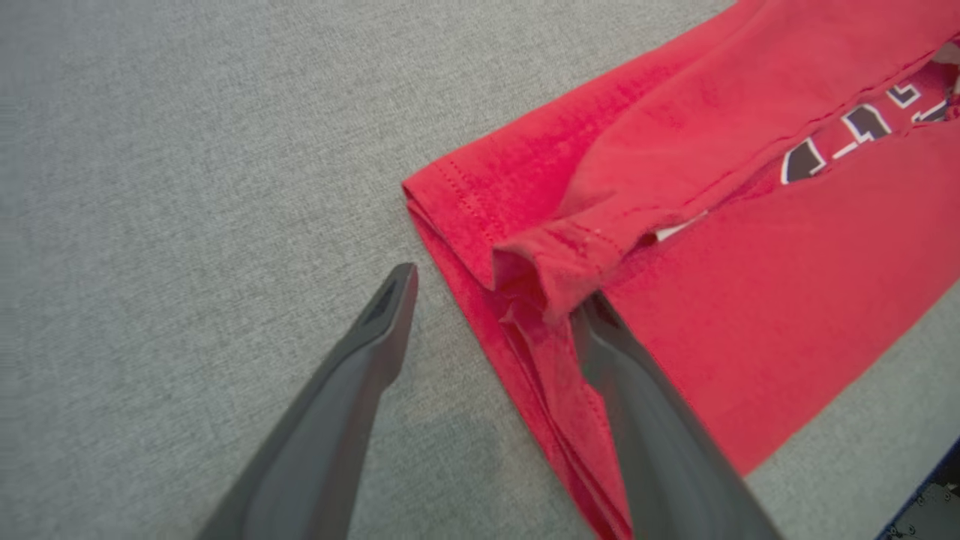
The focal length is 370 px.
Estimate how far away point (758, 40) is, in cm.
14.9
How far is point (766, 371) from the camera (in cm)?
12.1
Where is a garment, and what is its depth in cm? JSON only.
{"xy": [749, 300], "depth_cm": 12.7}
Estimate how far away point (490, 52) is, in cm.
15.8
